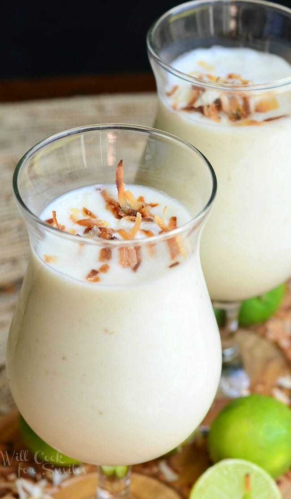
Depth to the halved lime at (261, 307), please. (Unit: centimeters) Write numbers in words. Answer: fifty-one centimetres
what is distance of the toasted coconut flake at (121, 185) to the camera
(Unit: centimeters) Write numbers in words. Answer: thirty-six centimetres
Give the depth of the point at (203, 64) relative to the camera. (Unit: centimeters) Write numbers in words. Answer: forty-four centimetres
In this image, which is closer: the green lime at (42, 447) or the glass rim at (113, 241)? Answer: the glass rim
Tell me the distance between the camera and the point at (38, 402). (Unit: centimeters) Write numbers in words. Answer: thirty-five centimetres
